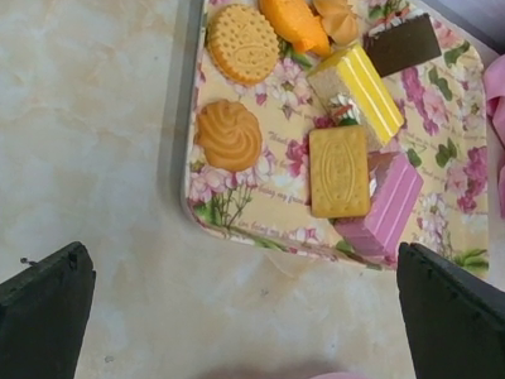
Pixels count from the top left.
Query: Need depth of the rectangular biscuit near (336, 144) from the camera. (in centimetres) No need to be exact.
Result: 34cm.
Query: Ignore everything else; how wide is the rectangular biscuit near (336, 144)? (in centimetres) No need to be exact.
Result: 4cm.
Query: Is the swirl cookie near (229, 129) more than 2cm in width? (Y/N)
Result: Y.
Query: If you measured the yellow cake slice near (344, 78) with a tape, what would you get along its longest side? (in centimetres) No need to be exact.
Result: 7cm.
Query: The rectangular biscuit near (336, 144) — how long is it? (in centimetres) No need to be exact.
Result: 6cm.
